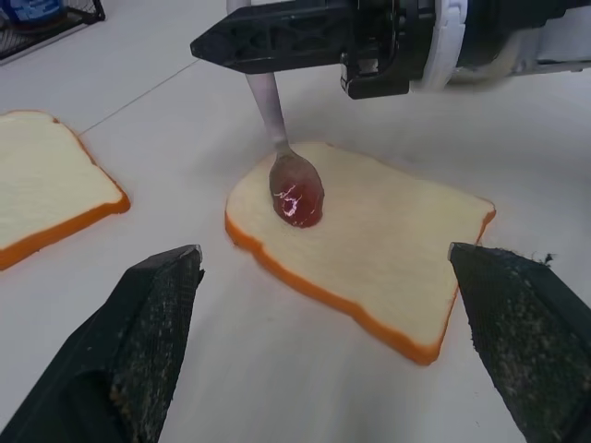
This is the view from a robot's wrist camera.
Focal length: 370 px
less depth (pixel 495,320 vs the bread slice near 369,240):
Pixel 495,320.
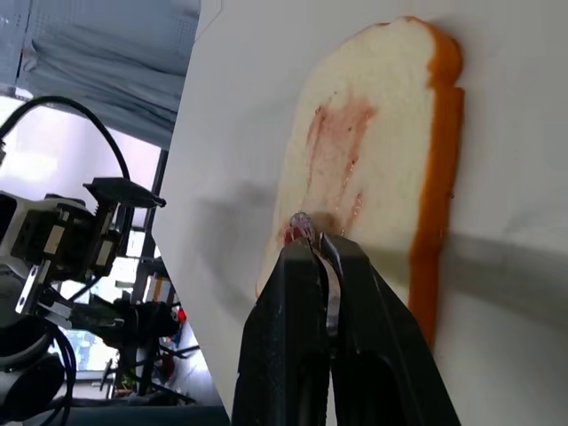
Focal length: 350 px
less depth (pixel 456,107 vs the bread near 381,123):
Pixel 456,107.
